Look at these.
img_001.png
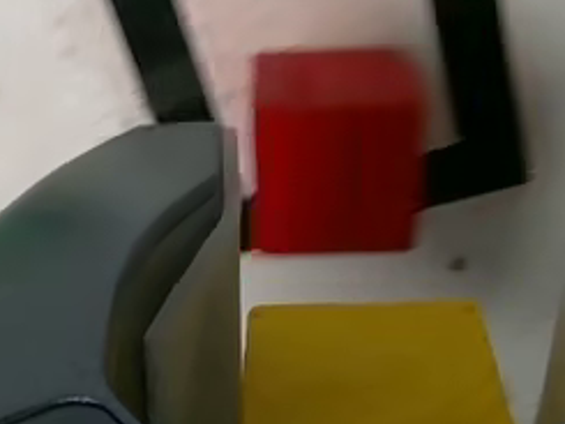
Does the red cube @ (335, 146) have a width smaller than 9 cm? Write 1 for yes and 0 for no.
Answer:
1
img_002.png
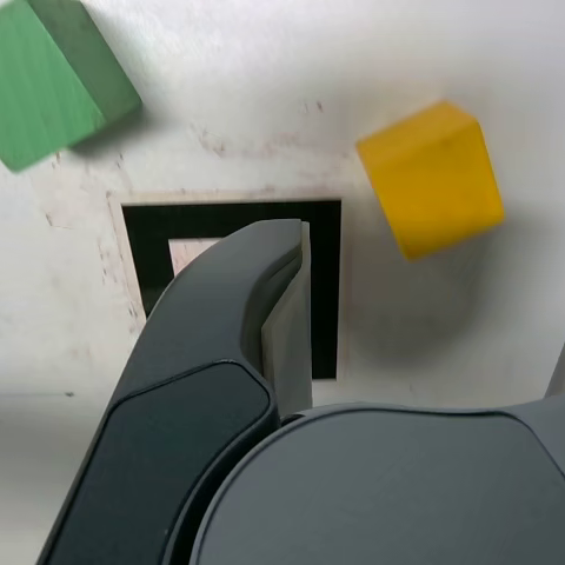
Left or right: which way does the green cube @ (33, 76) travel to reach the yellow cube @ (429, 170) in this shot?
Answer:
right
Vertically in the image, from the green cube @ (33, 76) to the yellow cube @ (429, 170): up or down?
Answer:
down
